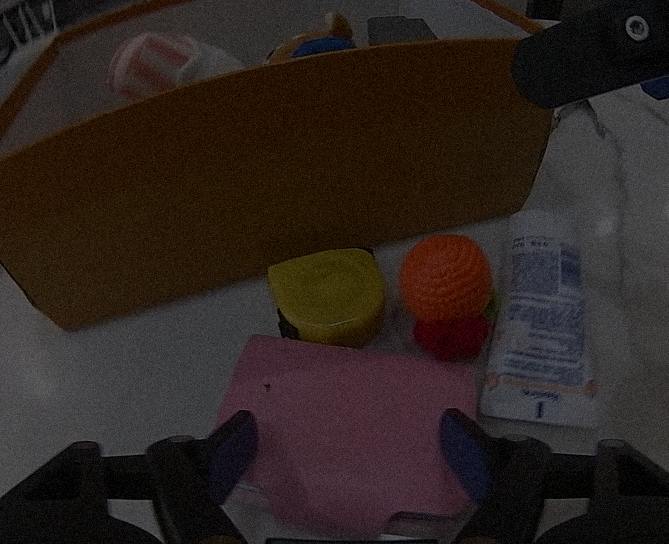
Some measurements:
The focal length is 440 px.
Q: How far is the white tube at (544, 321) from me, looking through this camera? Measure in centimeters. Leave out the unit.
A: 18.0
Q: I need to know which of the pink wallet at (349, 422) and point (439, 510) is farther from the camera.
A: pink wallet at (349, 422)
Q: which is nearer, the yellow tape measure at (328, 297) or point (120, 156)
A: point (120, 156)
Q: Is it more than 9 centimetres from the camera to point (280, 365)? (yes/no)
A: yes
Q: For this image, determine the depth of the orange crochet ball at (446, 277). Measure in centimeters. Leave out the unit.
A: 17.2
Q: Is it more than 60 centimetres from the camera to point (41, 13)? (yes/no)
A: yes
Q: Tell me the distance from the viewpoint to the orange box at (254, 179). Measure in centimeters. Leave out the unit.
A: 18.4
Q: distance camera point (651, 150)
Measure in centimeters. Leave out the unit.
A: 28.8
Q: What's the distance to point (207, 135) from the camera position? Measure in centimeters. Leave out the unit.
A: 16.1
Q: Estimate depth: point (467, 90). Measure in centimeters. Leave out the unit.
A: 17.8
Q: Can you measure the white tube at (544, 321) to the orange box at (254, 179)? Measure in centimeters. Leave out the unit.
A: 14.2
